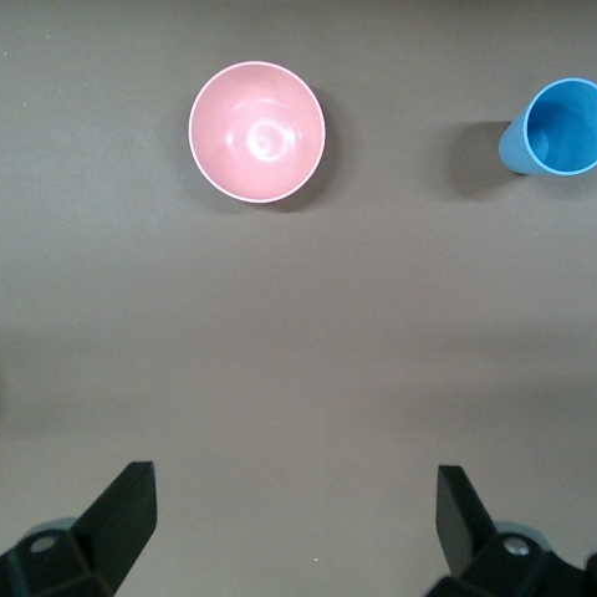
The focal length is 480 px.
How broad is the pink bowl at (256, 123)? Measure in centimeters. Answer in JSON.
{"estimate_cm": 13.6}

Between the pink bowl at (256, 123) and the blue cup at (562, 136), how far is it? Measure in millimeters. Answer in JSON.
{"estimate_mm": 323}

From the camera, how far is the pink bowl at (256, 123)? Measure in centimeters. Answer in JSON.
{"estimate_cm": 51.4}

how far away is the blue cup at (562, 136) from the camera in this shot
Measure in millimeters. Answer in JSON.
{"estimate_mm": 500}

